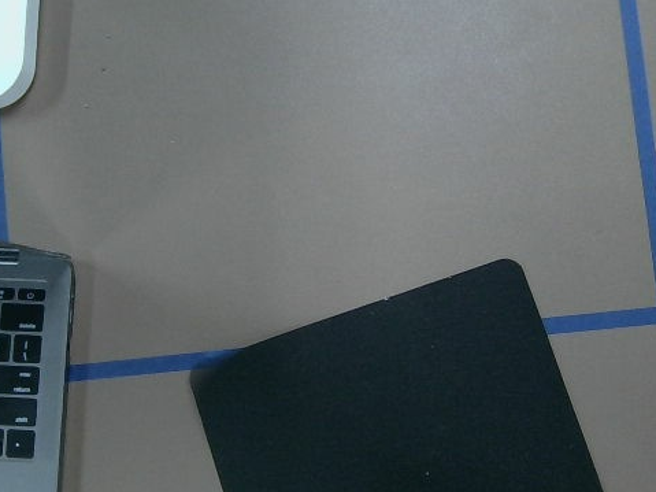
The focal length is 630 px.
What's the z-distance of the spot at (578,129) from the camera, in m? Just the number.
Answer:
0.382
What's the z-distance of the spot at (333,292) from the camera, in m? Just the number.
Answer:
0.379
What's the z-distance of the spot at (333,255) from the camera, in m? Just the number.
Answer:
0.382
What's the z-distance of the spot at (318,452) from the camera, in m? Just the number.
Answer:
0.368
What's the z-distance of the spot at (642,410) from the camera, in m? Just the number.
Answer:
0.360
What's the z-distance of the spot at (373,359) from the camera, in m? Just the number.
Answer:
0.373
